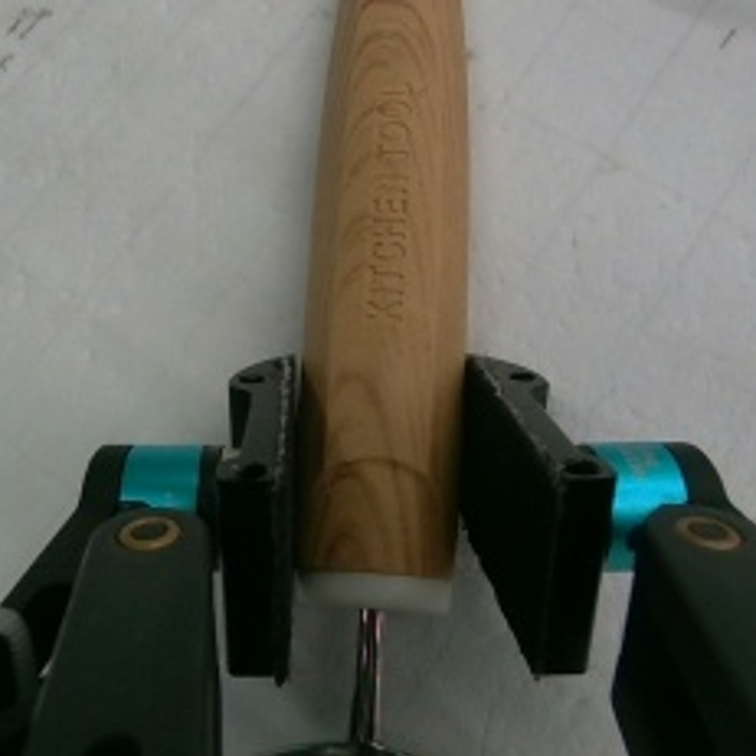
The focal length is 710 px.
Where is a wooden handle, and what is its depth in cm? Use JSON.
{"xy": [387, 283], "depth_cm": 9.1}
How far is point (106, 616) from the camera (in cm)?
5.8
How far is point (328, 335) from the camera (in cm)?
9.2
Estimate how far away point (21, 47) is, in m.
0.135
